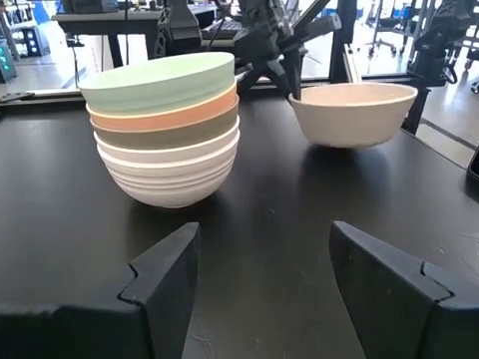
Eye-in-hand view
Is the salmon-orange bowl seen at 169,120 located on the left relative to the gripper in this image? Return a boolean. true
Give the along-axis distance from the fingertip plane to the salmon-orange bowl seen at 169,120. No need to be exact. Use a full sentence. The fingertips would draw even with the salmon-orange bowl seen at 169,120 after a forward move of 19 cm.
